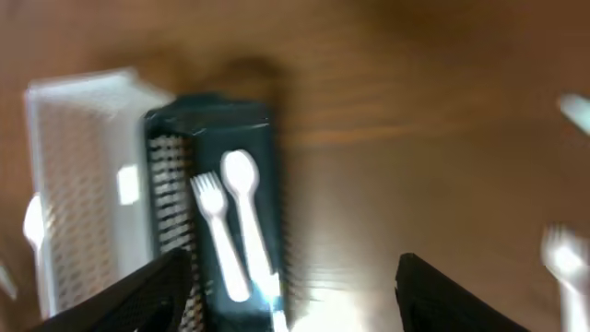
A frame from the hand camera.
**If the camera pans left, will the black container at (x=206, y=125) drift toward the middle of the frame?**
Yes

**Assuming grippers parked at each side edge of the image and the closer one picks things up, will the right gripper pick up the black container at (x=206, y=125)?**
No

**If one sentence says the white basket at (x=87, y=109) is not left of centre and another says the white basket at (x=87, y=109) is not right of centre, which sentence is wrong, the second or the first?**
The first

